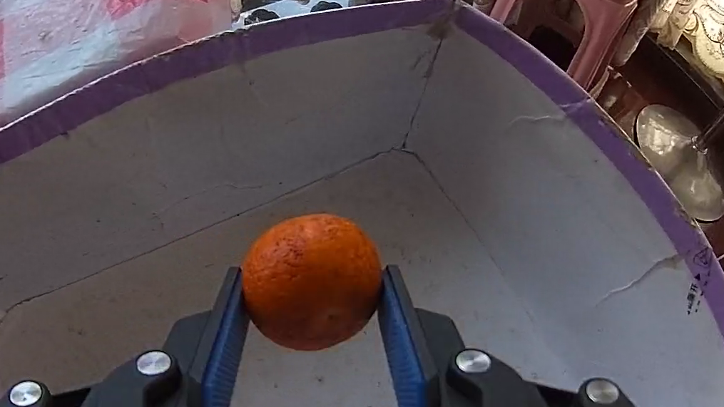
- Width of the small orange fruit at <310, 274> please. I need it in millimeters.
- around 35 millimeters
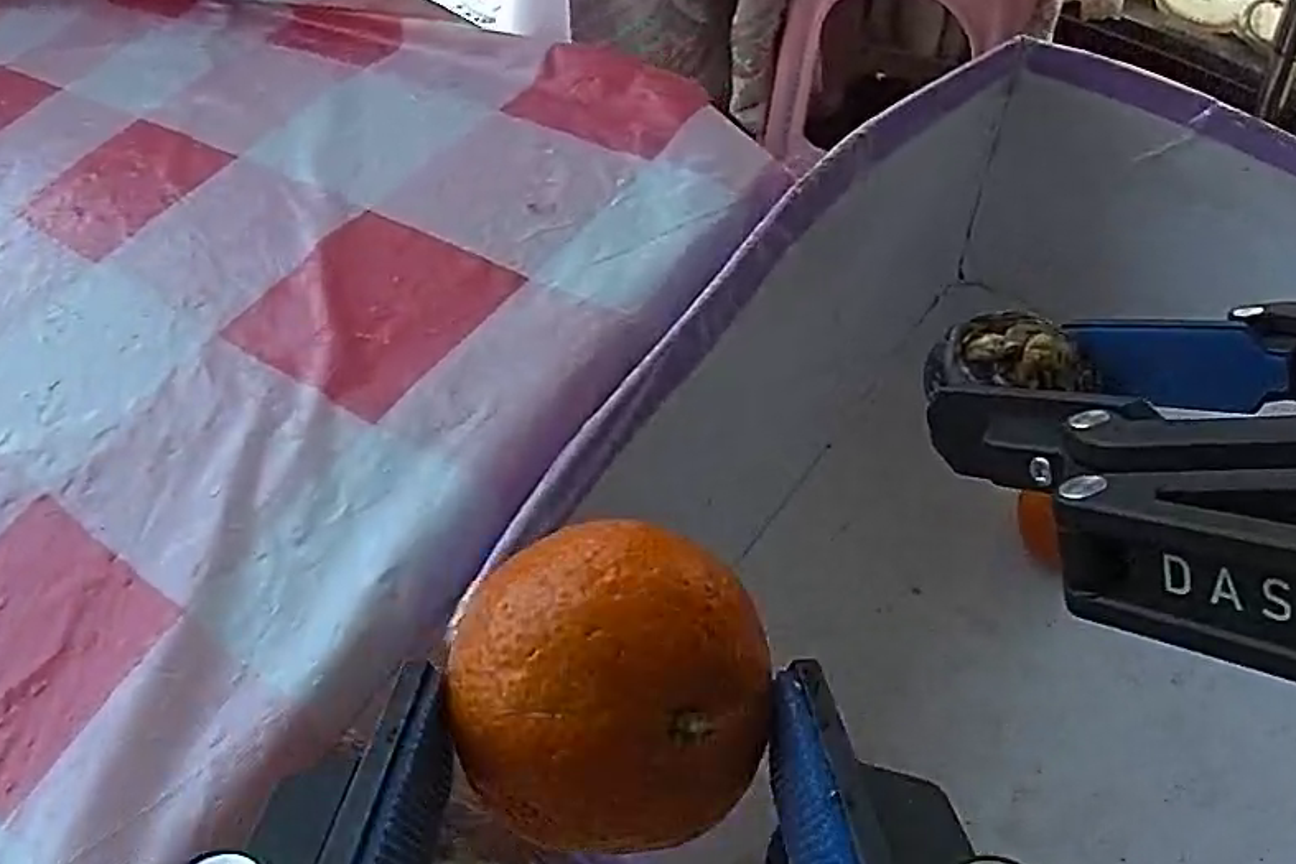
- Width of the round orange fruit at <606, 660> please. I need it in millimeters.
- around 38 millimeters
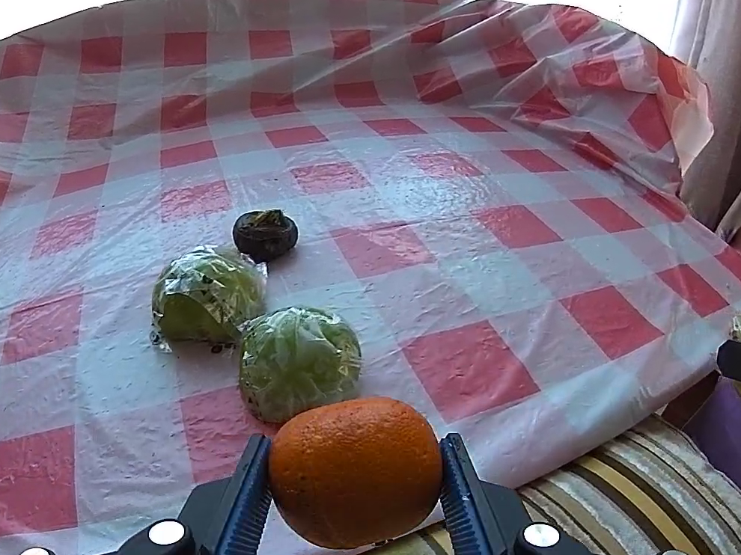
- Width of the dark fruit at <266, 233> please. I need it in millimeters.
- around 41 millimeters
